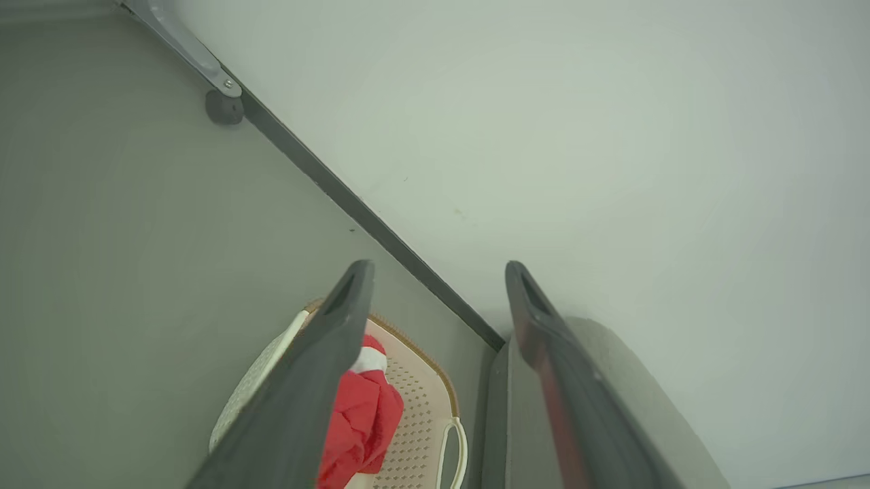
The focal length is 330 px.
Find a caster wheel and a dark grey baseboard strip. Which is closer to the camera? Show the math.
Caster wheel: pixel (225, 109), depth ≈ 55.3 cm
Dark grey baseboard strip: pixel (258, 114), depth ≈ 62.0 cm
Depths: 55.3 < 62.0
Closer: caster wheel
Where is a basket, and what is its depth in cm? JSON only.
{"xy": [412, 467], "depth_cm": 48.6}
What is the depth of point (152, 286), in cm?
40.4
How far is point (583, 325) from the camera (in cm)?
72.8
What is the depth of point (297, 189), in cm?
65.3
